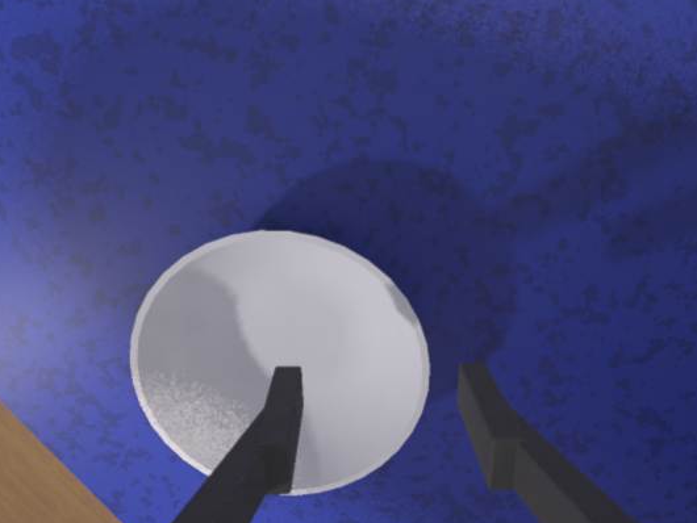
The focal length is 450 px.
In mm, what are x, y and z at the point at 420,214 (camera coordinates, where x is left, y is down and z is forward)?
(-33, -22, 205)

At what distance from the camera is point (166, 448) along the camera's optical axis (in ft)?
0.823

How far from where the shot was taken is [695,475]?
248 millimetres

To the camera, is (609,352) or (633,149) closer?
(633,149)

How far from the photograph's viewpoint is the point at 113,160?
201 mm

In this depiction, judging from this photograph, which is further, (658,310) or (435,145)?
(658,310)

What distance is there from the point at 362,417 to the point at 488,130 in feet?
0.478

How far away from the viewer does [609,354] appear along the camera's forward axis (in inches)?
8.88

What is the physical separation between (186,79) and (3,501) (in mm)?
1470

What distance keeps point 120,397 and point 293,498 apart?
110mm

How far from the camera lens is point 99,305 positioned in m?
0.224

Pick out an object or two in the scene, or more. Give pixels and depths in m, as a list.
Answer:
- bowl [279,319]: 0.220 m

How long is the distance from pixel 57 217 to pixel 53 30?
0.081 meters

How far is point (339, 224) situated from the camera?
0.681 feet

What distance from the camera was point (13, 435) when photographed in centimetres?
112.4

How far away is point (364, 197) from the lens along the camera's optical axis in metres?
0.203

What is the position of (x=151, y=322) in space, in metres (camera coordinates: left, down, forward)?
(0.084, 0.026, 0.194)
